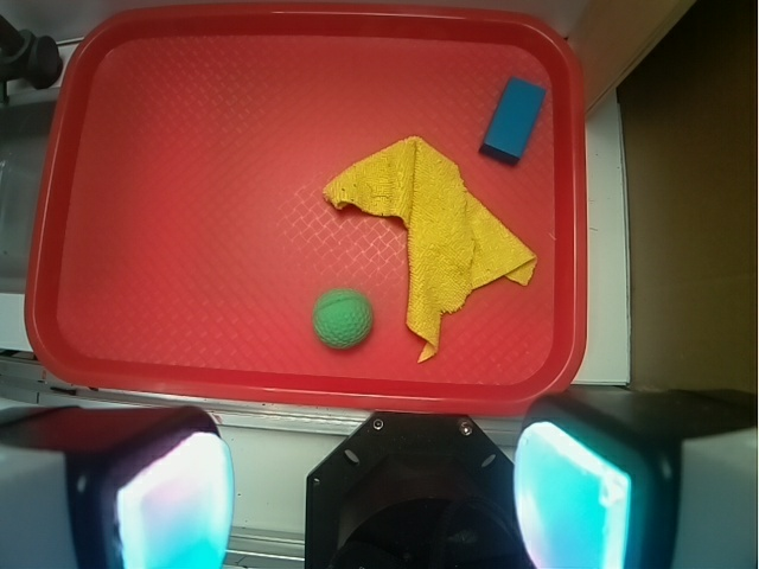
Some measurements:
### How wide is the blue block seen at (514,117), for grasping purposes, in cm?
3.1

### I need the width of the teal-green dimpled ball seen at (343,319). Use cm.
3.9

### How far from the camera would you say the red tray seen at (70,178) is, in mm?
301

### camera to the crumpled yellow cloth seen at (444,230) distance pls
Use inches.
11.0

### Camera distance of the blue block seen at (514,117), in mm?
290

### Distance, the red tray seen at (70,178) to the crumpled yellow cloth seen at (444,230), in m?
0.300

